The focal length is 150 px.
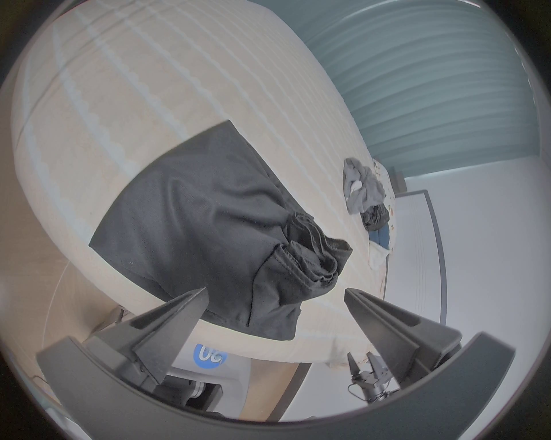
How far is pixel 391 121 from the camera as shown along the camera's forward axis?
3.300 feet

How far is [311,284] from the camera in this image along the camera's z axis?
158 mm

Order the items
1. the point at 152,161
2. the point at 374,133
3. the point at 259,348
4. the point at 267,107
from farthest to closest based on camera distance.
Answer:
the point at 374,133 → the point at 267,107 → the point at 259,348 → the point at 152,161

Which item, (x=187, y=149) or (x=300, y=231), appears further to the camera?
(x=300, y=231)

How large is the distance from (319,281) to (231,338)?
0.14 metres

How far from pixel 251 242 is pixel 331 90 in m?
1.04

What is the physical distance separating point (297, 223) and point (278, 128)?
0.20 meters

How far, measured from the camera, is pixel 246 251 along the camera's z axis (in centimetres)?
17.6

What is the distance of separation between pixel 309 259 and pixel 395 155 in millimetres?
1824

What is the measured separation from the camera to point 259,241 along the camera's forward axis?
7.38 inches

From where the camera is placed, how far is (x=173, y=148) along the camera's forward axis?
137 mm

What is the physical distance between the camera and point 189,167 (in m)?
0.14

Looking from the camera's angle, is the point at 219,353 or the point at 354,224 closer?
the point at 219,353

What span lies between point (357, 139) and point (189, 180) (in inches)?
41.00

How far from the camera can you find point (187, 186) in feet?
0.45

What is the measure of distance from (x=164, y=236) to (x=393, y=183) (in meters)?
1.85

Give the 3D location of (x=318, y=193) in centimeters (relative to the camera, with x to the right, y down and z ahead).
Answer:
(10.2, -6.4, 34.0)

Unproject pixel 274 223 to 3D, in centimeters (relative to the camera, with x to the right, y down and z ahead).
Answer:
(0.0, 0.4, 21.1)

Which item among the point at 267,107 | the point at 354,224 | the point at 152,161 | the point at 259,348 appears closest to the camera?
the point at 152,161

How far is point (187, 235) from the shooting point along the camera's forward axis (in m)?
0.13

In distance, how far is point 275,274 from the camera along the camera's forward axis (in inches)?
6.95

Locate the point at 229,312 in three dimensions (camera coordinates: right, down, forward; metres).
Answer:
(-0.051, 0.105, 0.149)

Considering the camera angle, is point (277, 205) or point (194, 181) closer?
point (194, 181)
